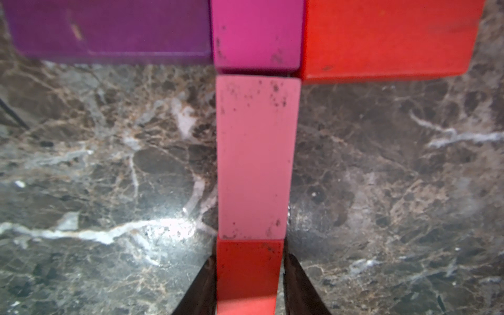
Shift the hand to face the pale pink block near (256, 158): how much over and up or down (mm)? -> 2 millimetres to the right and 59 millimetres up to line up with the pale pink block near (256, 158).
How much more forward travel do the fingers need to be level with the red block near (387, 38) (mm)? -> Approximately 7 millimetres.
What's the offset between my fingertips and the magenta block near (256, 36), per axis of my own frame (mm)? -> To get to the magenta block near (256, 36): 1 millimetre to the right, 96 millimetres up and 3 millimetres forward.
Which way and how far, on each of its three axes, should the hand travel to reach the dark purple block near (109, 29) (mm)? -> Travel 43 millimetres to the left, 97 millimetres up and 2 millimetres forward.
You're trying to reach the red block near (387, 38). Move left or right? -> I'm going with right.
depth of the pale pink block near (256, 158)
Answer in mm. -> Roughly 66 millimetres.
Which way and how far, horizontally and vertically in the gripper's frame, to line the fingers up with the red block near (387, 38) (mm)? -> The alignment correction needed for the red block near (387, 38) in the gripper frame is 45 millimetres to the right and 96 millimetres up.
